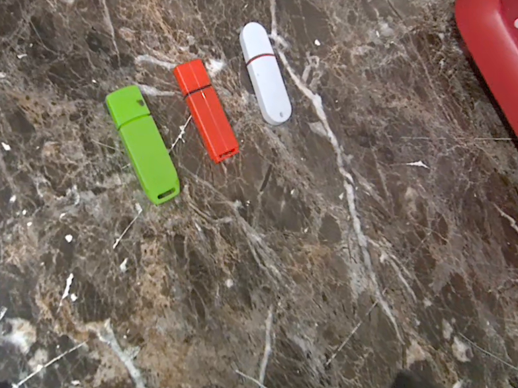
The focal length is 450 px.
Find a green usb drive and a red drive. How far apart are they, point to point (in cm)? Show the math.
Green usb drive: pixel (138, 130), depth ≈ 23.0 cm
Red drive: pixel (191, 73), depth ≈ 25.0 cm
Offset across the image ≈ 4.1 cm
Depth offset = 25.0 - 23.0 = 2.0 cm
Distance = sqrt(offset across the image^2 + depth offset^2) = sqrt(4.1^2 + 2.0^2) = 4.6 cm
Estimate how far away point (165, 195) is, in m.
0.231
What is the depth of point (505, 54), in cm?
30.3
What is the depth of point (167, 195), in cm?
23.1
